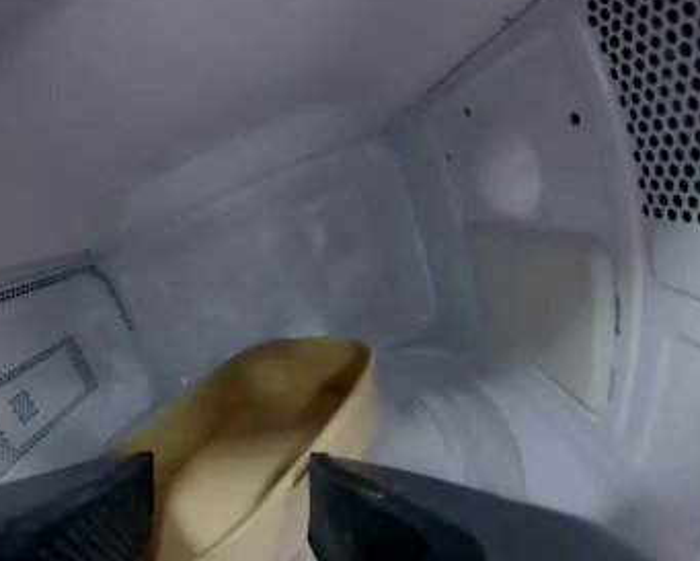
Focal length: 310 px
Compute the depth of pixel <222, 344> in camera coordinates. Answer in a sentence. The z-distance from the camera to pixel <222, 344> is 11.1 in.
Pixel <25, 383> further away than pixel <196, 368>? no
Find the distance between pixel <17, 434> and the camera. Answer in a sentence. Relative to the camera, pixel <17, 434> sits at a depth of 4.2 in.
